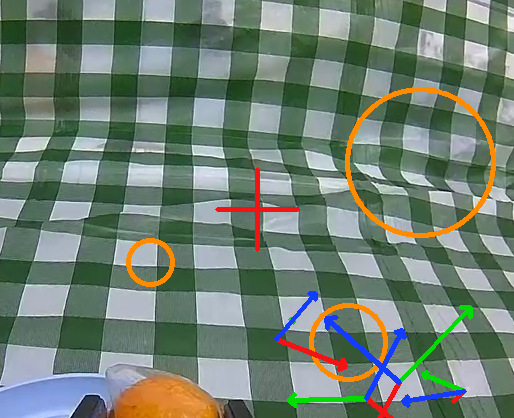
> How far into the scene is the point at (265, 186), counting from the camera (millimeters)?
The distance between the lens and the point at (265, 186) is 498 mm.
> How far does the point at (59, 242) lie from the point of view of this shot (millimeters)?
Looking through the camera, the point at (59, 242) is about 388 mm away.
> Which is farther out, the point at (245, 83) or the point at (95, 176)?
Measured from the camera, the farther of the point at (245, 83) and the point at (95, 176) is the point at (245, 83).
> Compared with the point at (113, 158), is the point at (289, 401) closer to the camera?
yes
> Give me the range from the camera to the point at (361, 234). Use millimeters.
In camera coordinates, the point at (361, 234) has a depth of 477 mm.
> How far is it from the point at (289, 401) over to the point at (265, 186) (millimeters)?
The actual distance between the point at (289, 401) and the point at (265, 186) is close to 237 mm.
